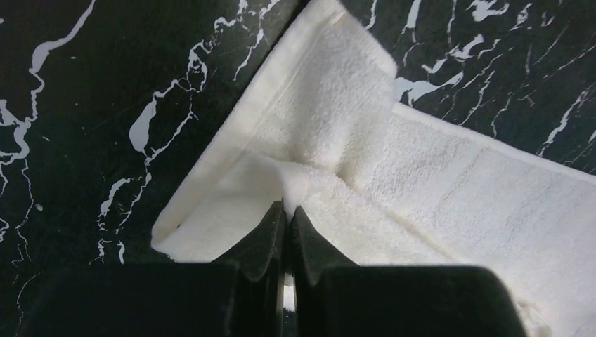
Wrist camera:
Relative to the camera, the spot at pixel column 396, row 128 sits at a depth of 17.1 centimetres.
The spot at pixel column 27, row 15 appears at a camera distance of 11.1 centimetres.
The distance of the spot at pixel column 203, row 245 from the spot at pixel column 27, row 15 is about 12.5 centimetres.
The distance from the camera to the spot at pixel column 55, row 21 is 11.3 centimetres.
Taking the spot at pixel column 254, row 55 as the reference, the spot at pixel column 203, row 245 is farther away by 3.4 centimetres.
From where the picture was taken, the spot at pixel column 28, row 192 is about 14.1 centimetres away.
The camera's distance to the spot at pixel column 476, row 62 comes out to 16.5 centimetres.
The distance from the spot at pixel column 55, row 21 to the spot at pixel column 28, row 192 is 8.0 centimetres.
